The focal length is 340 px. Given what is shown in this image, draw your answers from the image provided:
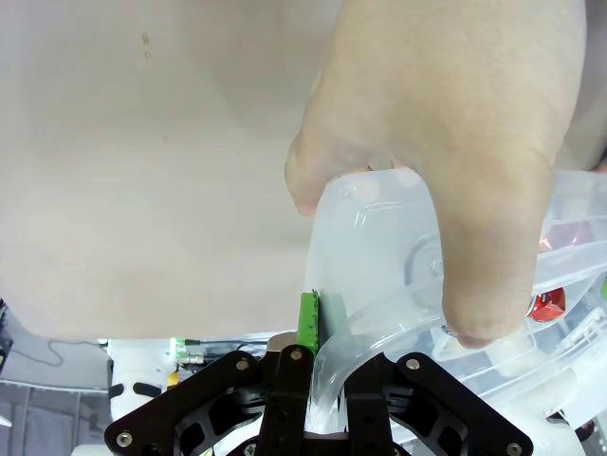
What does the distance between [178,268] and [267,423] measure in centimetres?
34.0

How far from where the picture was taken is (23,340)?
188.0 cm

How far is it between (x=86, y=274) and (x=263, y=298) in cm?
23.8

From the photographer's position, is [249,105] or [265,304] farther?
[265,304]

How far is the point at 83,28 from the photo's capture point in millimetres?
197

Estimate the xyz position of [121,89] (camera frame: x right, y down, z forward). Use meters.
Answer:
(-0.151, -0.119, 0.241)

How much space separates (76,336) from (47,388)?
317.4 cm

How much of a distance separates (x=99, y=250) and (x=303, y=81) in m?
0.291

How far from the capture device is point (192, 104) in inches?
10.43

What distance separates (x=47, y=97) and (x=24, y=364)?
3140 millimetres

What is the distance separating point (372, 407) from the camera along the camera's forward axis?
9.0cm

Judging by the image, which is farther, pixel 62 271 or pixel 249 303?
pixel 249 303

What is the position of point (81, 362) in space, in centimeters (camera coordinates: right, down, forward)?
(-171.4, 99.6, 213.2)

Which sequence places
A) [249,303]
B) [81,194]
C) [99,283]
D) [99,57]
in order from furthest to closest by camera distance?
[249,303]
[99,283]
[81,194]
[99,57]

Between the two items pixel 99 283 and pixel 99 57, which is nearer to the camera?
pixel 99 57

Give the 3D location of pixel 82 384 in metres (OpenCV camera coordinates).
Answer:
(-1.938, 1.328, 2.380)

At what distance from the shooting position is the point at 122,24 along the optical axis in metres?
0.204

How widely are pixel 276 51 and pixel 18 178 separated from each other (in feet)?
0.942

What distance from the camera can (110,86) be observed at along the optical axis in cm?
23.6

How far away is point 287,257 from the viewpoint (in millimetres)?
413

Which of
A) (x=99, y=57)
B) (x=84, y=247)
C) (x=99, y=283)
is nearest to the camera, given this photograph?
(x=99, y=57)

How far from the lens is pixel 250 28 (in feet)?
0.755

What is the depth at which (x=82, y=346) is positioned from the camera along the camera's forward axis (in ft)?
6.565
